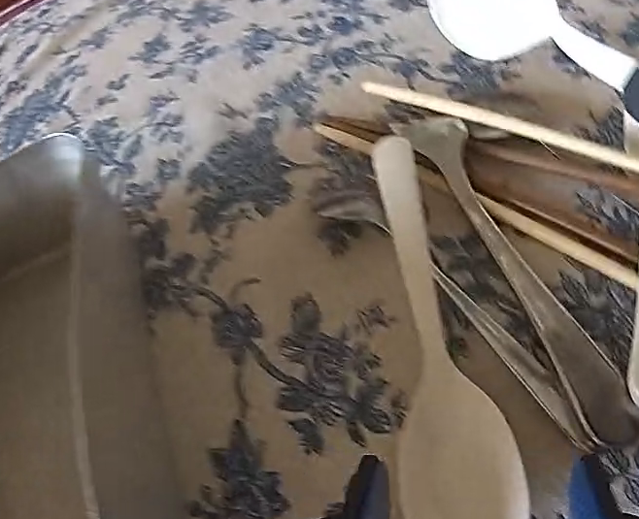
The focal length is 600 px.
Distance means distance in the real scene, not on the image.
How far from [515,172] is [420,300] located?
0.076 metres

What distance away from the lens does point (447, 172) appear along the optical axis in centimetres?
21.4

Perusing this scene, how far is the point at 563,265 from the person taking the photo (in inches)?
7.45

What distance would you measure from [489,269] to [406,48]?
0.517ft

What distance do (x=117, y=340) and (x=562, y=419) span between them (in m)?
0.134

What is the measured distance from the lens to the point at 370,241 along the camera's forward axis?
216 millimetres

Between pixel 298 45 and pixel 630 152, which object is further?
pixel 298 45

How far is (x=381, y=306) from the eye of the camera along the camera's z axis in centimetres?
19.5

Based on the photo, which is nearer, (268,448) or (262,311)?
(268,448)

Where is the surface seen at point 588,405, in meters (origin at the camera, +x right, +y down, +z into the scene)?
(0.076, 0.042, 0.154)

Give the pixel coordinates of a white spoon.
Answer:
(457,479)

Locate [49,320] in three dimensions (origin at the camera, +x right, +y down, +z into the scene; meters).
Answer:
(-0.115, 0.022, 0.231)

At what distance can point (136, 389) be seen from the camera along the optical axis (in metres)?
0.173

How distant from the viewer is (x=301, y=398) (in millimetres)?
180

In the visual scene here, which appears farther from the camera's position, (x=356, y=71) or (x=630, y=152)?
(x=356, y=71)

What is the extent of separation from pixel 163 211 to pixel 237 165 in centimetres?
3.8

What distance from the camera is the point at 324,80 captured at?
29.7 cm

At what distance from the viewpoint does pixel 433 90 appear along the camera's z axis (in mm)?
270
